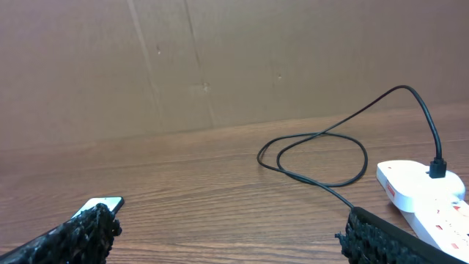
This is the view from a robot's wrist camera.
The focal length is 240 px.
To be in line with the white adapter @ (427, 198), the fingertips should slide two hundred ten millimetres to the right.
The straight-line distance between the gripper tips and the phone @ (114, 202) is three hundred ninety-three millimetres.
